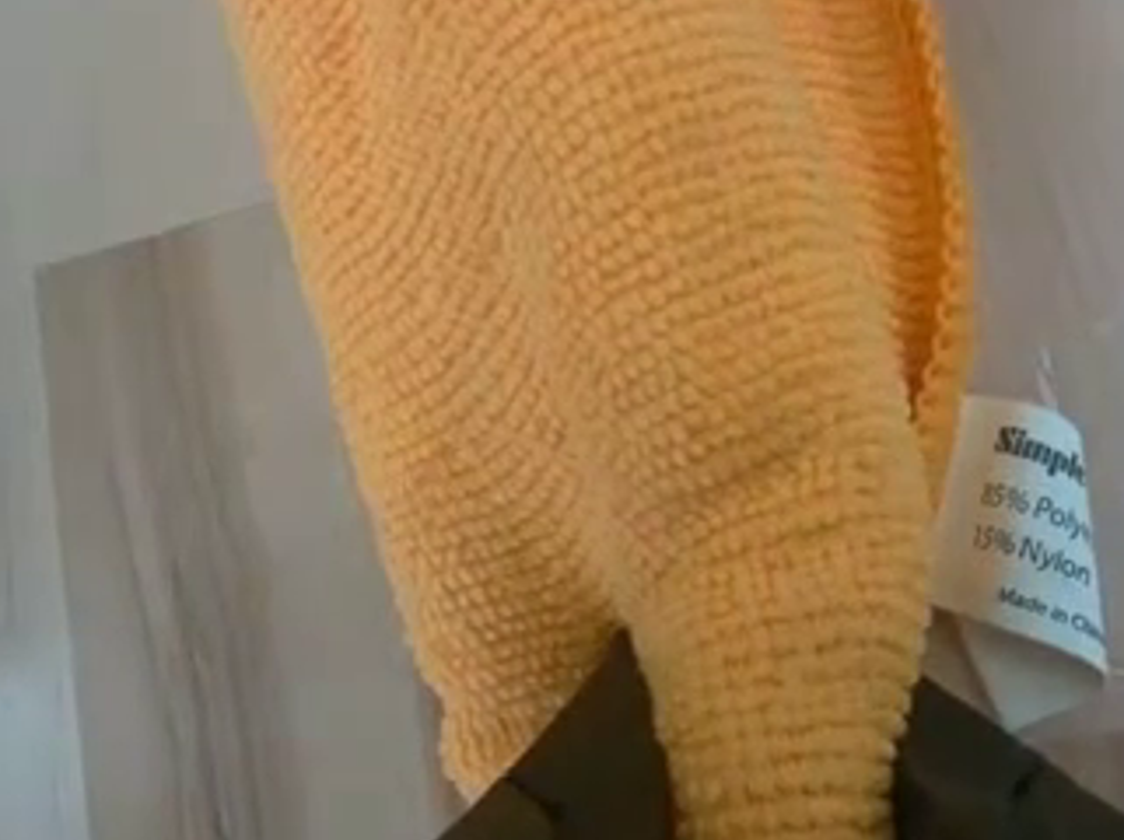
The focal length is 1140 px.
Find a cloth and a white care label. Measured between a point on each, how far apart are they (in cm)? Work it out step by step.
Cloth: at (590, 36), depth ≈ 9.3 cm
White care label: at (1017, 561), depth ≈ 11.3 cm
Offset across the image ≈ 6.1 cm
Depth offset = 11.3 - 9.3 = 2.0 cm
Distance = √(offset across the image² + depth offset²) = √(6.1² + 2.0²) = 6.4 cm
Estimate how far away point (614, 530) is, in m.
0.094
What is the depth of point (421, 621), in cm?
11.0
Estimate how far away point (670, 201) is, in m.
0.091
